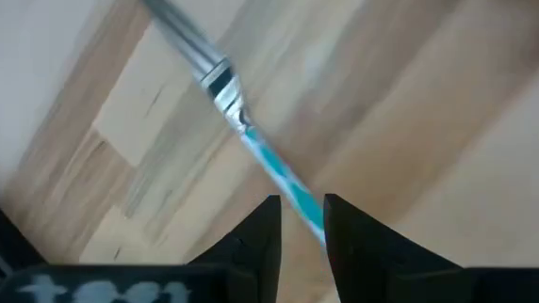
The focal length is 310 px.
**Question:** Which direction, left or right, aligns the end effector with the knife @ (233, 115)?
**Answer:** left

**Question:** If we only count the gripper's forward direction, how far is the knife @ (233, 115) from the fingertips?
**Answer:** 7.3 centimeters

